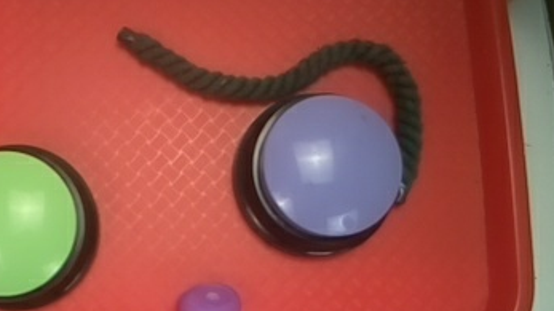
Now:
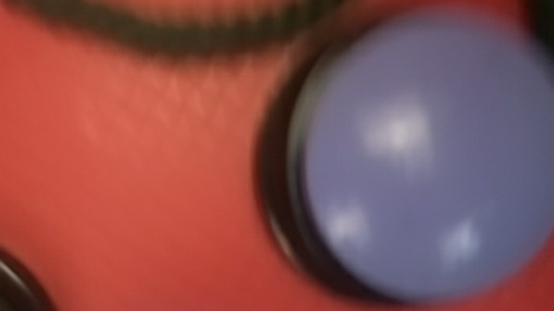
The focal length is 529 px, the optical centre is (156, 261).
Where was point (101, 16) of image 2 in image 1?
[170, 64]
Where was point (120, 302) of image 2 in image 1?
[141, 223]
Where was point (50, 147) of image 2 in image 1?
[123, 126]
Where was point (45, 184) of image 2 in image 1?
[114, 145]
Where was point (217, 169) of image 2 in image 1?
[214, 160]
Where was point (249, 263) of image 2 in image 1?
[221, 217]
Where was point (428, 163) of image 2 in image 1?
[325, 167]
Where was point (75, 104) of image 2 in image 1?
[144, 106]
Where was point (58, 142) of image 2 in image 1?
[128, 124]
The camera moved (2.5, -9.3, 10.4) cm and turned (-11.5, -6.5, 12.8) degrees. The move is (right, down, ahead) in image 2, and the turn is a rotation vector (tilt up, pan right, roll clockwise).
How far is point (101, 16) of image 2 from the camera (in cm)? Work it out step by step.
Match in image 1: (170, 64)
Lens distortion: small
With the camera's turn undone = (170, 64) rotated by (11.5, 6.5, -12.8) degrees = (173, -74)
Shift in y = -74 - 16 = -90 px
Pixels from centre = -74 - 261 = -335 px
Depth = (focal length * move down - pixels from centre * move ahead) / shift = (529 * (-9.3) - (-335) * 10.4) / (-90) = (-4919.7 - (-3484)) / (-90) = -1435.7 / (-90) = 16.0 cm
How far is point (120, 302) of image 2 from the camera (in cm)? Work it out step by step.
Match in image 1: (141, 223)
Lens distortion: small
With the camera's turn undone = (141, 223) rotated by (11.5, 6.5, -12.8) degrees = (181, 111)
Shift in y = 111 - 302 = -191 px
Pixels from centre = 111 - 261 = -150 px
Depth = (focal length * move down - pixels from centre * move ahead) / shift = (529 * (-9.3) - (-150) * 10.4) / (-191) = (-4919.7 - (-1560)) / (-191) = -3359.7 / (-191) = 17.6 cm
